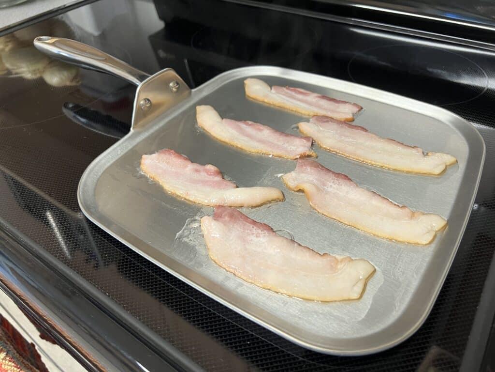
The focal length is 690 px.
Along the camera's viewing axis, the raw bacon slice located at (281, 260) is 568mm out.
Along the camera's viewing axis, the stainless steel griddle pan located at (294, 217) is 613mm out.
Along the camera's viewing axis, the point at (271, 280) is 556mm out.
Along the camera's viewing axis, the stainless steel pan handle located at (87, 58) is 729mm out.
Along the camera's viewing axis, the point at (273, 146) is 681mm out.
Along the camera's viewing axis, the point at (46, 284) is 562mm out.
